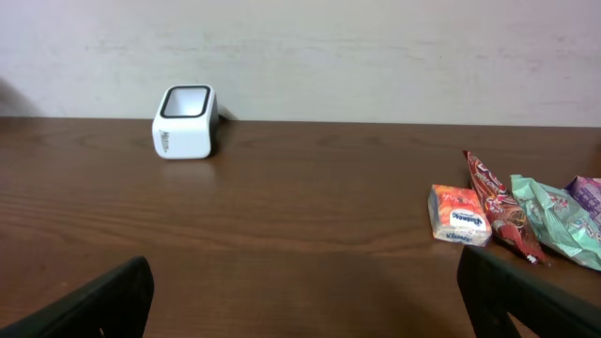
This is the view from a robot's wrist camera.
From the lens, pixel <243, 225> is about 35.7 cm away.
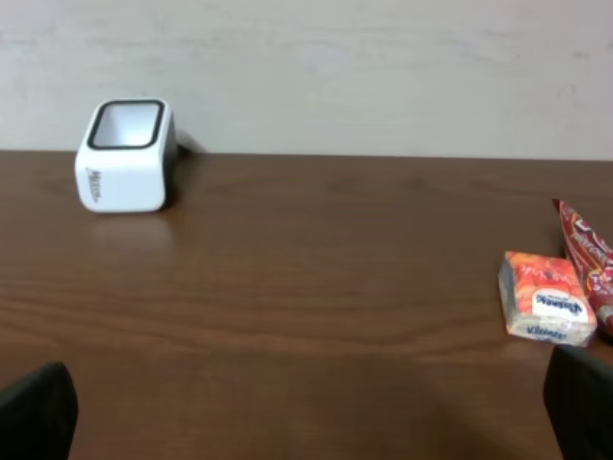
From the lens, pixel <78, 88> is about 58.8 cm away.
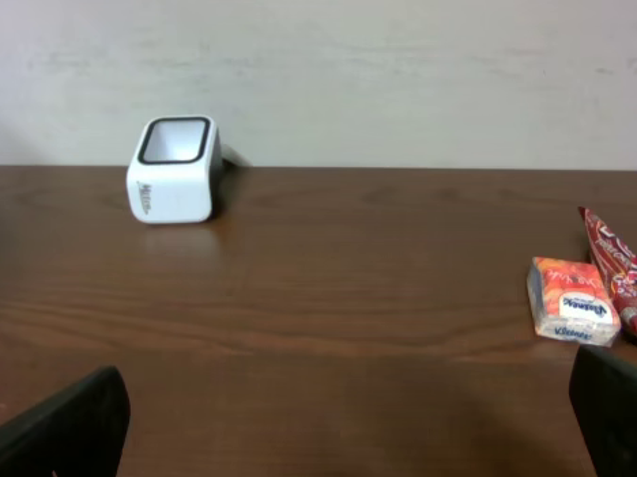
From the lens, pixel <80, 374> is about 31.8 cm away.
